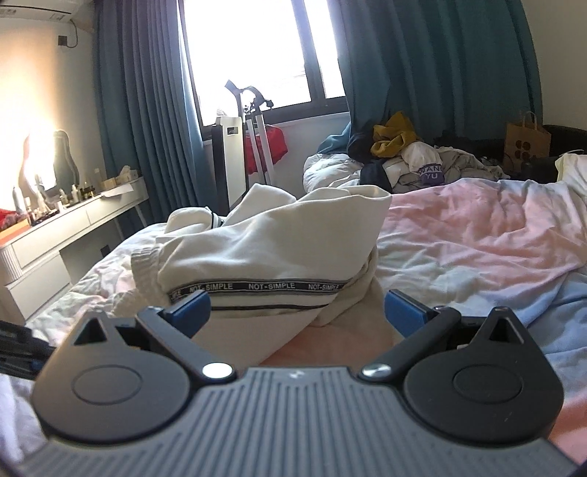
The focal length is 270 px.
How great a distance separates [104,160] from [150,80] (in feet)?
2.481

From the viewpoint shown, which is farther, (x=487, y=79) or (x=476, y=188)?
(x=487, y=79)

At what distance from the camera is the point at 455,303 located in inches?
11.43

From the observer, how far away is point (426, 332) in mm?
73

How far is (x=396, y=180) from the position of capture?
1.046 m

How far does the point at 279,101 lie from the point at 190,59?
729 millimetres

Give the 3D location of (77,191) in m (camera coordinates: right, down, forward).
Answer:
(-1.406, -0.240, 1.319)

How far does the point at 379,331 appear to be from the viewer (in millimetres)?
283

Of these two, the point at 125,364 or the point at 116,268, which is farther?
the point at 116,268

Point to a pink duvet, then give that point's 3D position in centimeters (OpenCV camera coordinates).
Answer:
(477, 228), at (31.4, -0.2, 40.9)

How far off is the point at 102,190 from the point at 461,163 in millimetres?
2096

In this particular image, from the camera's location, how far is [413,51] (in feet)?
4.048

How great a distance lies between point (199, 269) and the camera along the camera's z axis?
0.236 metres

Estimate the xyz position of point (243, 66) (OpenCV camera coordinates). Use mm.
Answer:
(-376, -1110, 1614)

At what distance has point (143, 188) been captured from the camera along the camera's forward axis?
1713 millimetres

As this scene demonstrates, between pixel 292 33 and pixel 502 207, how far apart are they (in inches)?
67.33

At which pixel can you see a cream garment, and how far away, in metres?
(272,235), 0.266 metres

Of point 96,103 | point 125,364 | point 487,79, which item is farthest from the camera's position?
point 96,103

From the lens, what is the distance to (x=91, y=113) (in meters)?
1.571
